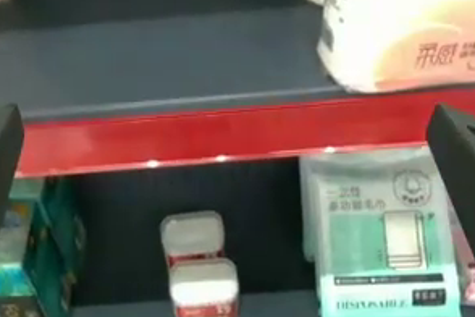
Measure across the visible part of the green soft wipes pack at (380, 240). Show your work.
Real span ≈ 17.5 cm
Edges: (314, 247), (450, 233)
Apparent span = √((450 − 314)² + (247 − 233)²) = 137 px
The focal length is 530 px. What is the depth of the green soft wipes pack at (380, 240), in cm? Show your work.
Depth = focal length × real span / apparent span = 530 × 17.5 / 137 = 67.7 cm
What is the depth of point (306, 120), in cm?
38.6
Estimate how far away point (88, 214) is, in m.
0.79
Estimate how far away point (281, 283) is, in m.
0.71
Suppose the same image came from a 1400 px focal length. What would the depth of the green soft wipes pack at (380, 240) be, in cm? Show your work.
Depth = focal length × real span / apparent span = 1400 × 17.5 / 137 = 178.8 cm
